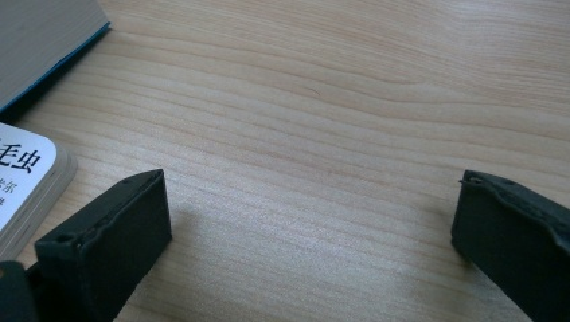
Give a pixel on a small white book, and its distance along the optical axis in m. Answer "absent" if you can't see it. (27,181), 0.09 meters
